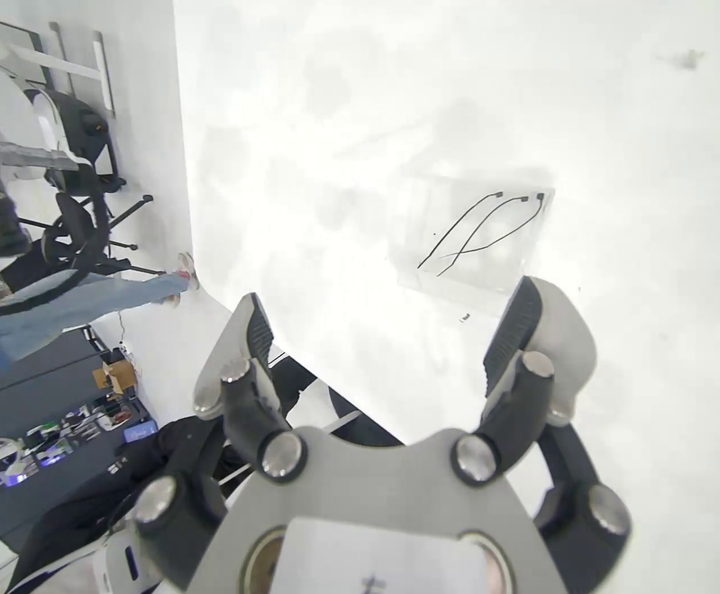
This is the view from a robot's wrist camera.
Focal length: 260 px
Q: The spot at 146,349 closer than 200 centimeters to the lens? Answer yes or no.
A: No.
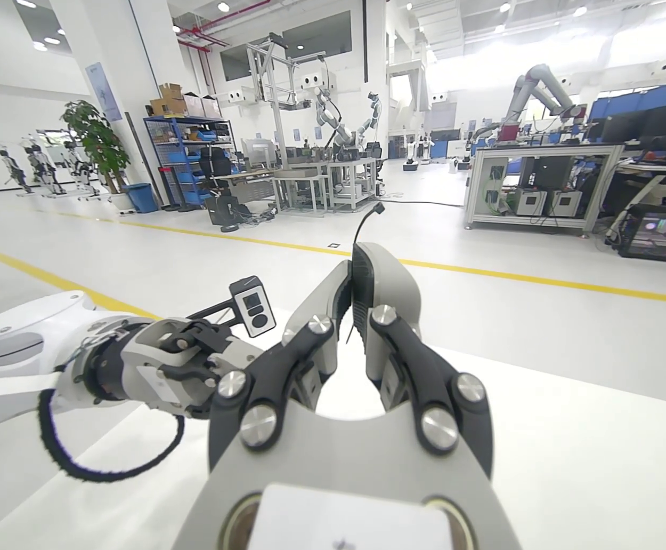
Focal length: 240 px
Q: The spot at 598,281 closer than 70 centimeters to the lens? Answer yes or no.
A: No.
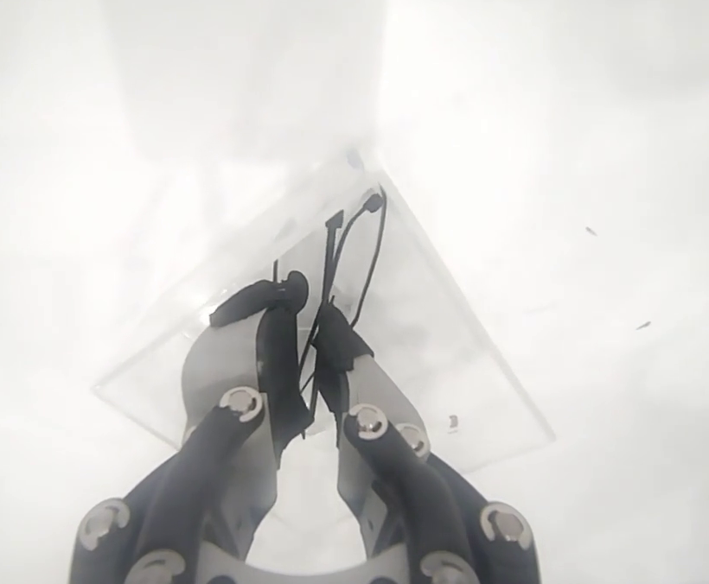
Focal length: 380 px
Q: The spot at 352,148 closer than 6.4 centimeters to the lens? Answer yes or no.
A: No.
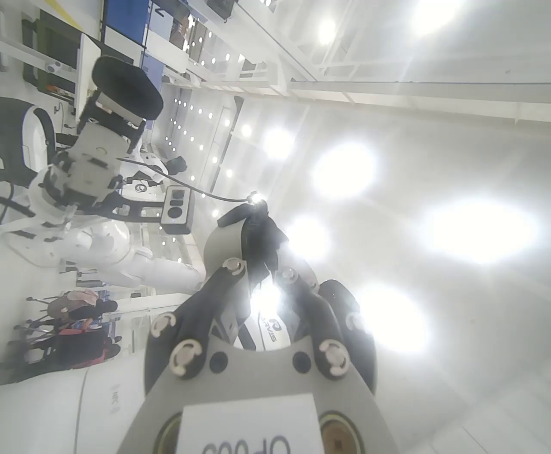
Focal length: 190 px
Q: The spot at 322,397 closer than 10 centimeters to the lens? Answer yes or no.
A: Yes.
